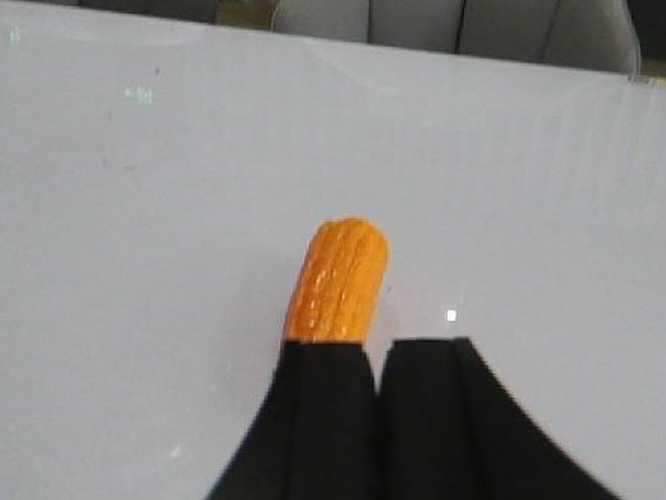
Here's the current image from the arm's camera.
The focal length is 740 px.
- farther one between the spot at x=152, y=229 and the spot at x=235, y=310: The spot at x=152, y=229
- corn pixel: x=336, y=279
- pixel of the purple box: Not in frame
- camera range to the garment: Not in the image
